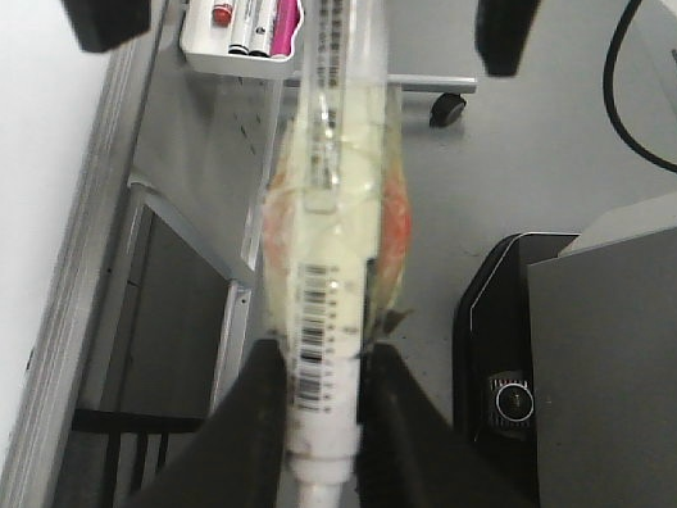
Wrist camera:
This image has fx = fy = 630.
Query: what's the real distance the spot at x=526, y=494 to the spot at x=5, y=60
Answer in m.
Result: about 0.807 meters
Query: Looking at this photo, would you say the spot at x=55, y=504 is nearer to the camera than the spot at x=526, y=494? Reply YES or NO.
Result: YES
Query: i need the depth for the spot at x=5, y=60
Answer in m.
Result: about 0.247 meters
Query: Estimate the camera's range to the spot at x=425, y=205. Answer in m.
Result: about 1.156 meters
